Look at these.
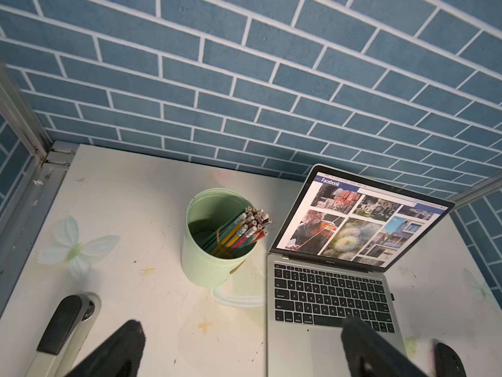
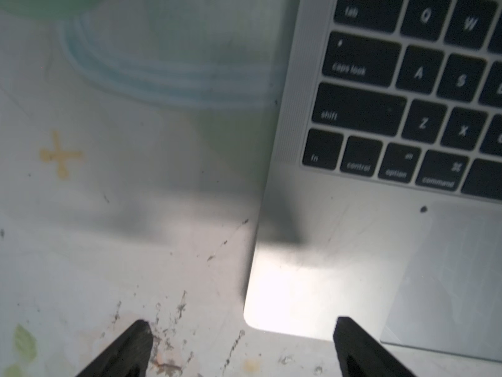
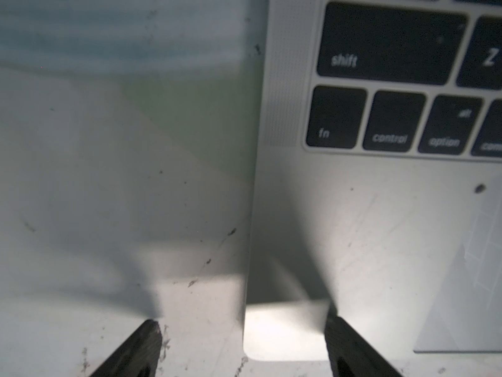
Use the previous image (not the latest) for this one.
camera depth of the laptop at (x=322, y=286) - 5 in
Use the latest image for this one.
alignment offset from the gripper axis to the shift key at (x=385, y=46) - right 2 in, then up 4 in
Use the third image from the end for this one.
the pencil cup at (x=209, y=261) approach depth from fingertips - 6 in
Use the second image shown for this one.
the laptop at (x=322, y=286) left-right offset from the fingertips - right 2 in
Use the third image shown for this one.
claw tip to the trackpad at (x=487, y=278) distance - 4 in
